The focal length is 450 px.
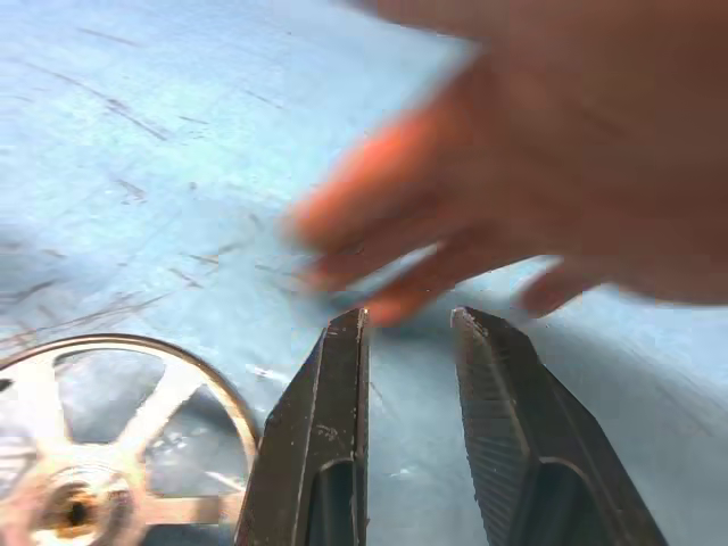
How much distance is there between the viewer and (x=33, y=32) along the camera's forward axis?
0.286 m

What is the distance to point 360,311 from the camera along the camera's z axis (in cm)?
9.3

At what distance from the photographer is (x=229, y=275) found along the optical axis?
187 mm

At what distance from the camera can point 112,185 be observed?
21.1 cm

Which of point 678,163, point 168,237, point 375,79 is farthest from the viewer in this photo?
point 375,79

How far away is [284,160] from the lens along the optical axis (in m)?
0.247

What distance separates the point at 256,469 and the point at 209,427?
0.306 feet

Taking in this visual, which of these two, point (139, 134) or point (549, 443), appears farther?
point (139, 134)

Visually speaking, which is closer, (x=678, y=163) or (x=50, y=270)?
(x=678, y=163)

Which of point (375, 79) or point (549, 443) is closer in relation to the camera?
point (549, 443)

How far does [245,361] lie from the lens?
6.38 inches

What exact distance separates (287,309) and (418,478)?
0.259 feet

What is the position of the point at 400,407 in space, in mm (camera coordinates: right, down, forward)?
(15, 48, 161)

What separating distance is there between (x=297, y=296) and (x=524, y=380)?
126 mm

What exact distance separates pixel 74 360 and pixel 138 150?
12.4cm

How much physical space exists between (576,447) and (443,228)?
71mm

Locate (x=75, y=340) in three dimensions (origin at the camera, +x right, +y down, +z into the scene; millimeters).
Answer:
(-99, 23, 155)

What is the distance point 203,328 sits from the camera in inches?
6.62

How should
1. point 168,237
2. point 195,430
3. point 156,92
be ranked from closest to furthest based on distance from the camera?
point 195,430
point 168,237
point 156,92

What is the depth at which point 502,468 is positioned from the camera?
68 millimetres

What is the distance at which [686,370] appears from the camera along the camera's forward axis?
20.1 cm

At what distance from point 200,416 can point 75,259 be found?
0.288 feet

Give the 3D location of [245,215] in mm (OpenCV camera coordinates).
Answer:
(-54, -27, 213)
